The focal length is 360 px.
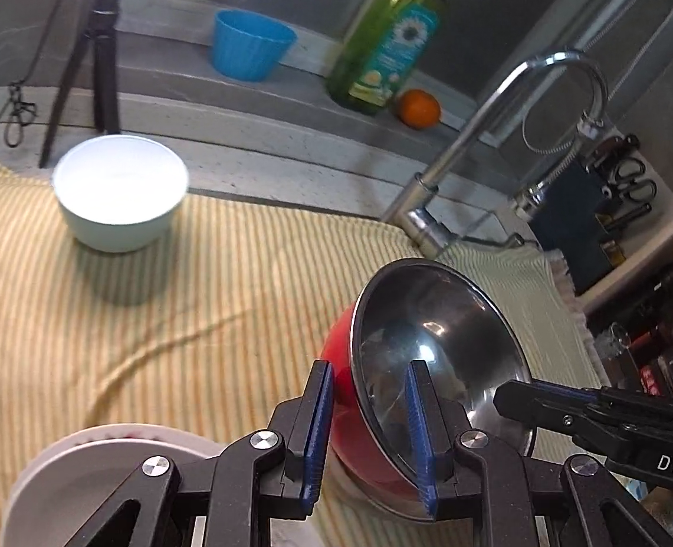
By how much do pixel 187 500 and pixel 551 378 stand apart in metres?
0.471

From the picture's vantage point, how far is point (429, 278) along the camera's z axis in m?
0.172

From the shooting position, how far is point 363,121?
479mm

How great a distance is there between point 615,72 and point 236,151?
68.6cm

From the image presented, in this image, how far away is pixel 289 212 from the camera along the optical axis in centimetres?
37.9

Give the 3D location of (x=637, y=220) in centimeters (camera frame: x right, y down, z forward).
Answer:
(57.2, -10.4, 51.2)

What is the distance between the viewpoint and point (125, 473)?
0.463 feet

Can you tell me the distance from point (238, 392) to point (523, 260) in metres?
0.489

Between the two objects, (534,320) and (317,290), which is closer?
(317,290)

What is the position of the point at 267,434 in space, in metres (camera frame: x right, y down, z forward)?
(-0.018, 0.040, 0.083)

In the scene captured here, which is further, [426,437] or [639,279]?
[639,279]

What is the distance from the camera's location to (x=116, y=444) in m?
0.139

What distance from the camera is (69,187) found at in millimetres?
199

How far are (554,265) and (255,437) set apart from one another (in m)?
0.623

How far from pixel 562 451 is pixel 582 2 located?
0.819m

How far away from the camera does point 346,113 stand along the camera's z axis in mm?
468

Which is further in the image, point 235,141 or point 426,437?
point 235,141

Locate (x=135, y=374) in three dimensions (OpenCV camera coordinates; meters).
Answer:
(-0.136, 0.066, 0.211)

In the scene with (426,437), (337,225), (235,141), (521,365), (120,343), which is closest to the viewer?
(426,437)

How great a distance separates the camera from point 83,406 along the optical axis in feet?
0.582

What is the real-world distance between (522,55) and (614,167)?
0.983ft

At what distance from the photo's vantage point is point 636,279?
47.2 centimetres

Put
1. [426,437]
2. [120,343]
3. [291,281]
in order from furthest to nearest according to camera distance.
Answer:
[291,281]
[120,343]
[426,437]
